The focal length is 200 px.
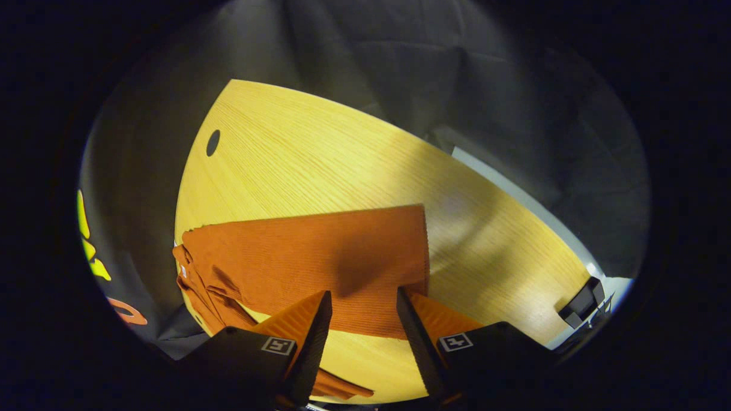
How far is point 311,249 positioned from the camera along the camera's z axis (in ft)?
0.521

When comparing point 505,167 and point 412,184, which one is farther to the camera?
point 505,167

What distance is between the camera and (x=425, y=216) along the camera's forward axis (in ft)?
0.413

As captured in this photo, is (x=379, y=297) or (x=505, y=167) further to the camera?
(x=505, y=167)

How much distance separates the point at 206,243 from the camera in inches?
9.69

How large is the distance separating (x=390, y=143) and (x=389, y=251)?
8.9 cm

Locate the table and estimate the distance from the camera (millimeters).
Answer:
(314, 159), 158 millimeters

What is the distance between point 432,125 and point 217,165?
2.440ft

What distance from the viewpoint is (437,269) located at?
12.2 centimetres

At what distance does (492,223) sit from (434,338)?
0.292ft

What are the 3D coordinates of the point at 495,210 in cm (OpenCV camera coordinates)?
(8.7, 0.4, 10.8)

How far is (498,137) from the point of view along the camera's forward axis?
1.775ft

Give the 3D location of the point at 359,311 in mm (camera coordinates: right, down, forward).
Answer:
(-5, 103, 141)

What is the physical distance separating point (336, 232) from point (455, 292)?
107mm

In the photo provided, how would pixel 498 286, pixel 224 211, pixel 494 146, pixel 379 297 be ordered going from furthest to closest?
1. pixel 494 146
2. pixel 224 211
3. pixel 379 297
4. pixel 498 286

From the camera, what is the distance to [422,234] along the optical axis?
0.415 ft

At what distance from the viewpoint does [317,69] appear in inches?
16.88

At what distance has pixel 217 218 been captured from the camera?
22.9 cm
